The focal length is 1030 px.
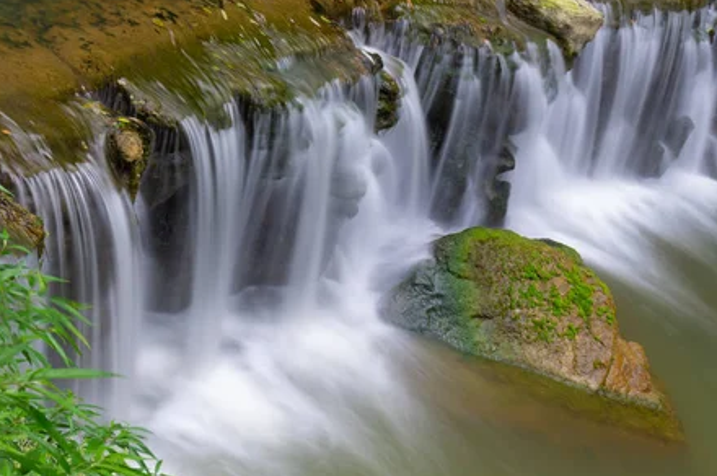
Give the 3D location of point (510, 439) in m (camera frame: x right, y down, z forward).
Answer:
(0.94, 1.24, 6.35)

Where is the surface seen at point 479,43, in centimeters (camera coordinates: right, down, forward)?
(98, -157, 822)

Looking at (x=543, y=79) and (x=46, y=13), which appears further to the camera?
(x=543, y=79)

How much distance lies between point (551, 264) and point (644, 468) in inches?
61.6

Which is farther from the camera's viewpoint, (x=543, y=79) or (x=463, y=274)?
(x=543, y=79)

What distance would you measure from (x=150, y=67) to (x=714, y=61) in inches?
253

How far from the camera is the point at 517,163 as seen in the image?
8.95 meters

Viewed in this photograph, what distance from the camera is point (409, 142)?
797 centimetres

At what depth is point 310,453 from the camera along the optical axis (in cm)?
605

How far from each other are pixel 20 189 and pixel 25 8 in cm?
209

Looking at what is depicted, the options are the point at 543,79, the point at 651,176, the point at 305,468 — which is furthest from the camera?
the point at 651,176

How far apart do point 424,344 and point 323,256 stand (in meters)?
1.02

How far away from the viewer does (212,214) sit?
668 cm

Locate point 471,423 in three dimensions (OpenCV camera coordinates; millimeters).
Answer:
(706, 1151, 6425)

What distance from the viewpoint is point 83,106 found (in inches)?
238

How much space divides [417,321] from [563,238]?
216cm

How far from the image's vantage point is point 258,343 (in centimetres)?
688

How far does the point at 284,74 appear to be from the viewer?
7040 millimetres

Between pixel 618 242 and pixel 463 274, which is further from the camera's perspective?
pixel 618 242

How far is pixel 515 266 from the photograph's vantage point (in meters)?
7.18

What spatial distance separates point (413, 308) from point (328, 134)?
134 centimetres

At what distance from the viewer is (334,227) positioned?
7.47 meters

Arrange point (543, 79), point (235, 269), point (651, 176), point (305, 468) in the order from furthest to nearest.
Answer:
point (651, 176), point (543, 79), point (235, 269), point (305, 468)
